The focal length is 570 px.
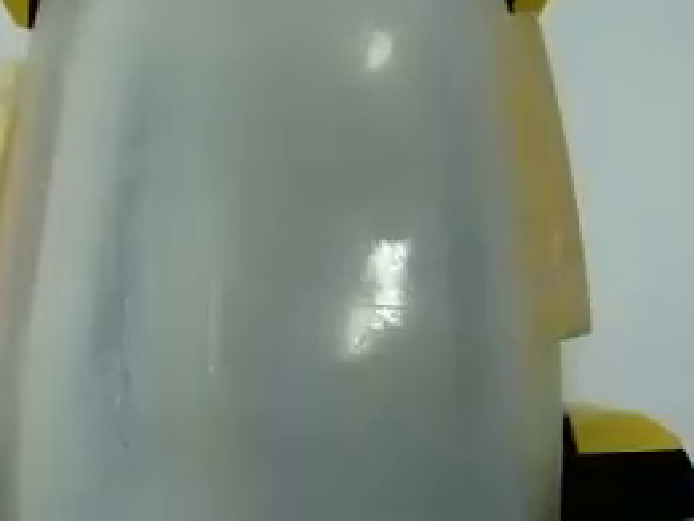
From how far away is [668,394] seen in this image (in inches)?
6.01

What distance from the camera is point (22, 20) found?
121 millimetres

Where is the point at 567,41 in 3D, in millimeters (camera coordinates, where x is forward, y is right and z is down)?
(179, 80, -72)

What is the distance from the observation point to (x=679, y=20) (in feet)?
0.589

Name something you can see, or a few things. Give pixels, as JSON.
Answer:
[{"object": "clear plastic food container", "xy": [268, 263]}]

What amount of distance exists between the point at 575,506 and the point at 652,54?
164mm

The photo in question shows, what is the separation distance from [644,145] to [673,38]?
5.1cm

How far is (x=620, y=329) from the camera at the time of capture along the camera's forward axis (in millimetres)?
158

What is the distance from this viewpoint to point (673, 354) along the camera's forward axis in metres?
0.155

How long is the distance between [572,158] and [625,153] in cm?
2.1

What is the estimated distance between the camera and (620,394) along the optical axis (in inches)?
6.06

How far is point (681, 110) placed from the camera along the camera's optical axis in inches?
6.77

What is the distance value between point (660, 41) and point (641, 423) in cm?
14.7

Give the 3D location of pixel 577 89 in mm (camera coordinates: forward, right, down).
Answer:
(174, 80, -53)

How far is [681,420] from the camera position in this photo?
0.151 m
